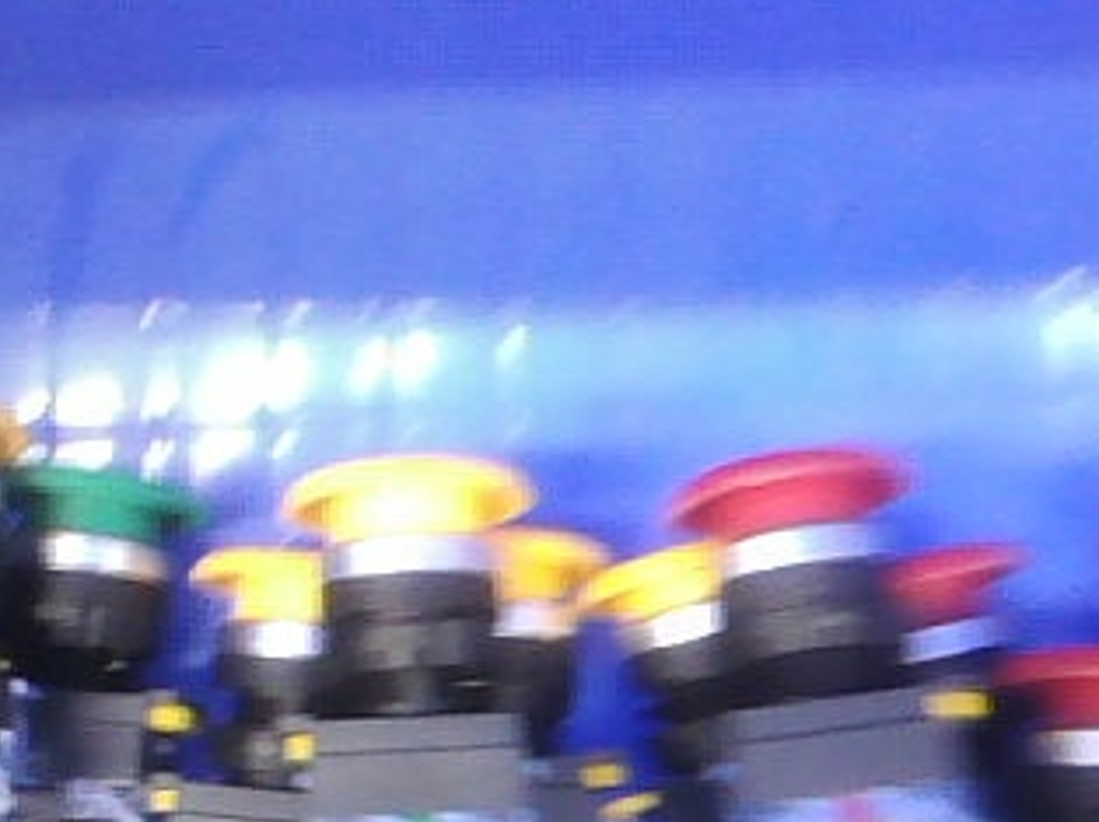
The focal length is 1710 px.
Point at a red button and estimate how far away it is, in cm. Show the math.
Pixel: (820, 484)
Endpoints: (675, 510), (906, 469)
Span in pixels = √((906 − 675)² + (510 − 469)²) = 235 px
Physical span ≈ 3.6 cm
Distance = focal length × physical span ÷ span in pixels = 1710 × 3.6 ÷ 235 = 26.2 cm
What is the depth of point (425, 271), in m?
0.327
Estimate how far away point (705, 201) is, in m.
0.328
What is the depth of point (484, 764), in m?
0.253
